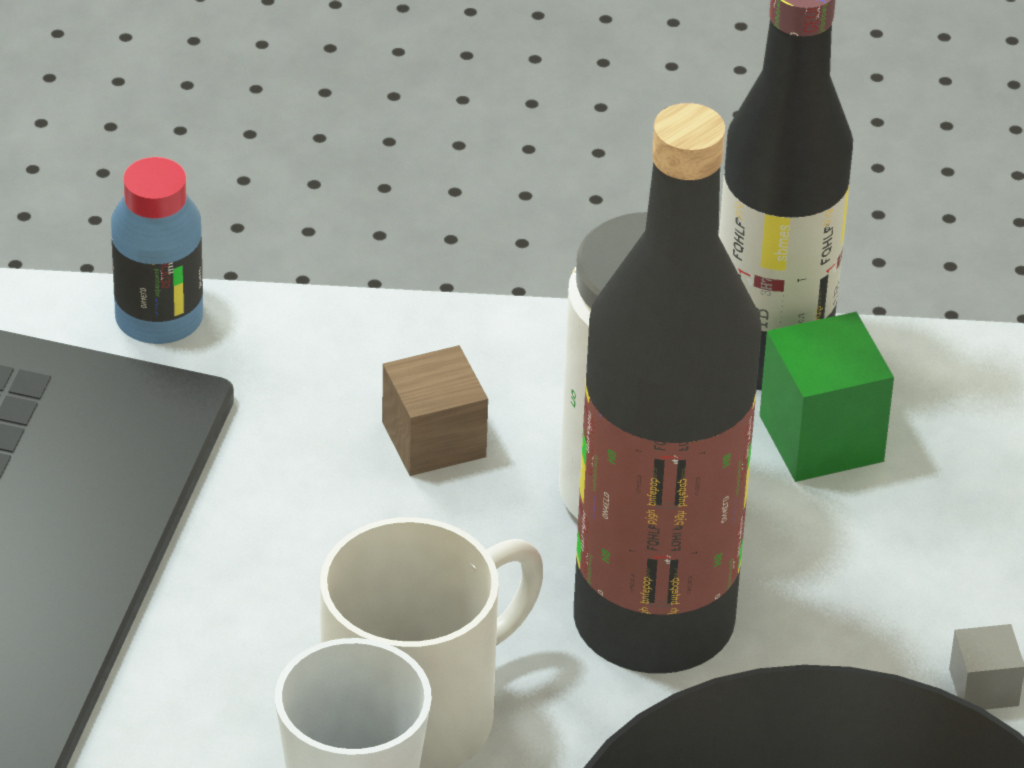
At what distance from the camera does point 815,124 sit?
2219mm

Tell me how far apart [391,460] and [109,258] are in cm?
122.5

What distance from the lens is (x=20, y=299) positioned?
235.6 centimetres

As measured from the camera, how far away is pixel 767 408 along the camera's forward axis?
7.536ft

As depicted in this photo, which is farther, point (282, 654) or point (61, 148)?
point (61, 148)

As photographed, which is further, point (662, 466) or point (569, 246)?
point (569, 246)

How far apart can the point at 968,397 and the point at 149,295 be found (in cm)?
40.4

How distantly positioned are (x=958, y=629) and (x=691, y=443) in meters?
0.178

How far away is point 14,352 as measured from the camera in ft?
7.584

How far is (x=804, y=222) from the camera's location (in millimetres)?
2247

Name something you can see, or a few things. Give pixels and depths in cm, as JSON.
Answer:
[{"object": "block", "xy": [826, 396], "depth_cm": 224.5}, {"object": "bottle", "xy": [789, 174], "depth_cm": 222.7}]

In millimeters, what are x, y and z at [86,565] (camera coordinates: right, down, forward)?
(-198, 85, 2210)

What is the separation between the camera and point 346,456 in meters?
2.284

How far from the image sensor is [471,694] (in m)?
2.116

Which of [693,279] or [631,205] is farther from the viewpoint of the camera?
[631,205]

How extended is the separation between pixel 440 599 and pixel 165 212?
25.7 centimetres

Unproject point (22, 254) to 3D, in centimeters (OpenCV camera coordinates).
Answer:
(-35.9, -9.5, 347.8)

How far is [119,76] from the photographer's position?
362.5 cm
